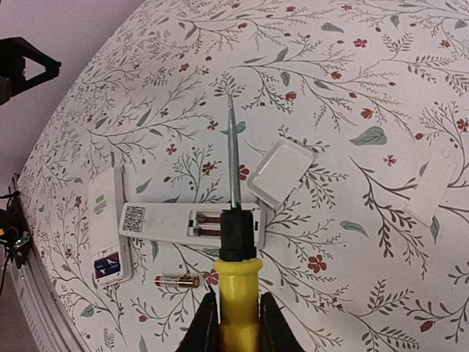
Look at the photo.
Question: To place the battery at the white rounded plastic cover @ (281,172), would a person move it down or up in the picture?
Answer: Up.

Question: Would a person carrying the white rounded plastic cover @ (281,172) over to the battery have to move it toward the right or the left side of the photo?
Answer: Left.

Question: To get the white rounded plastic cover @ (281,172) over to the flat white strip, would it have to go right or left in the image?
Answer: Right.

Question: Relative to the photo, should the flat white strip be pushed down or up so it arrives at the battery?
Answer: Down.

